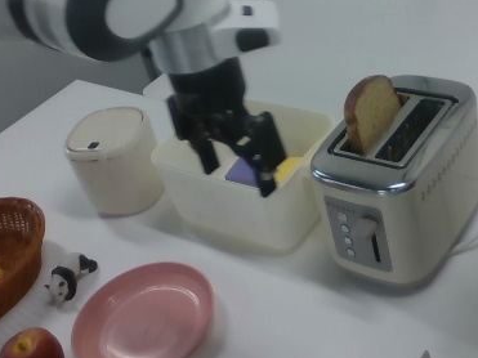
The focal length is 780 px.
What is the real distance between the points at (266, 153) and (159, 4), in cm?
20.3
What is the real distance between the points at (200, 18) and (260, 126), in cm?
12.8
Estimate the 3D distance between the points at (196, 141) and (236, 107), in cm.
8.8
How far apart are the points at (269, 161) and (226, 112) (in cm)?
6.7
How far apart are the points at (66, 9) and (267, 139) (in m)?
0.250
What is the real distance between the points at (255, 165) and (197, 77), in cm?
11.5
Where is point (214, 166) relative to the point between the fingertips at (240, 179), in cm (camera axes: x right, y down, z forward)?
-3.1, -1.3, 2.8
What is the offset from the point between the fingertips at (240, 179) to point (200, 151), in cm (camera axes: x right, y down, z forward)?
-4.5, -3.2, 0.5
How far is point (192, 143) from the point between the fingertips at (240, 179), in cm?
6.7
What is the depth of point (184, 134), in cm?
88.3
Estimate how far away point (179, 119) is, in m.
0.868
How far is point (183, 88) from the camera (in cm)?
77.1
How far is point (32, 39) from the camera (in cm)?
70.7
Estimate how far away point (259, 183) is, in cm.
82.9
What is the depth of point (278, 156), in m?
0.805
